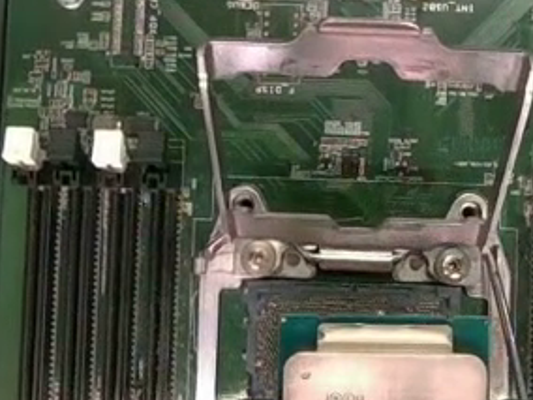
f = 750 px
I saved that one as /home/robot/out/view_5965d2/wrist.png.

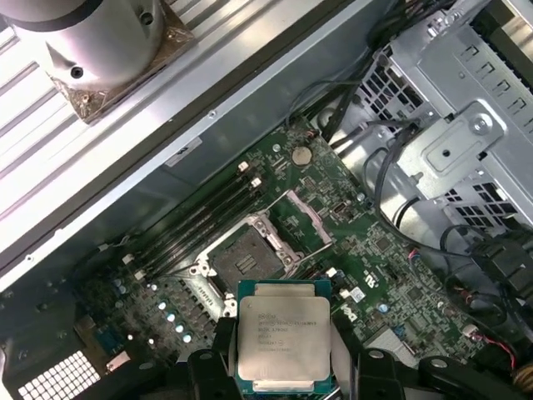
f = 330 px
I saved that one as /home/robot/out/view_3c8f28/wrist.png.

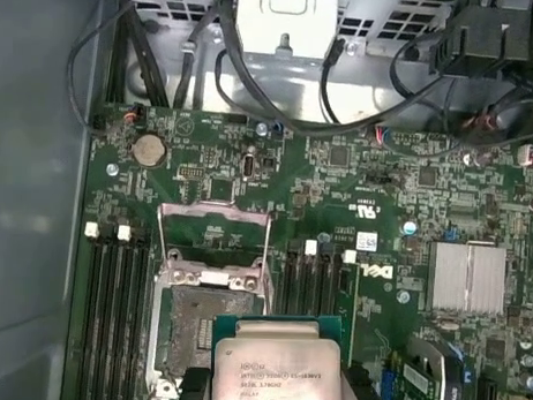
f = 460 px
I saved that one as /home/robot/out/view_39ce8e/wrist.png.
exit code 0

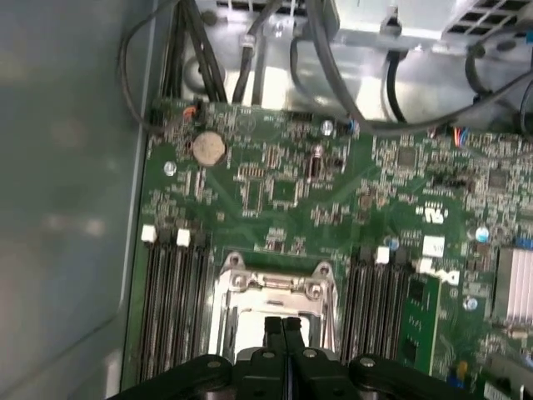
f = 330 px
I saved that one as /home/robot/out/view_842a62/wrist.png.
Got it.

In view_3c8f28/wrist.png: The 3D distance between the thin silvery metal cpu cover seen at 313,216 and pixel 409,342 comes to 15.9cm.
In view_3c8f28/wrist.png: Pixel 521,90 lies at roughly 26.2cm from the camera.
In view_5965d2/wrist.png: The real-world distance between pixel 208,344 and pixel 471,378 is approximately 6.4cm.
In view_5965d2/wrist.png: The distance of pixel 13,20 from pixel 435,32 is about 10.7cm.
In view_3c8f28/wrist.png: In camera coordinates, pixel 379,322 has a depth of 33.2cm.
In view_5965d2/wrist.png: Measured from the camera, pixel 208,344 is 18.6cm away.
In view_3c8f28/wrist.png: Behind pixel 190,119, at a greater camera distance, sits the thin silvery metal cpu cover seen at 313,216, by 14.0cm.
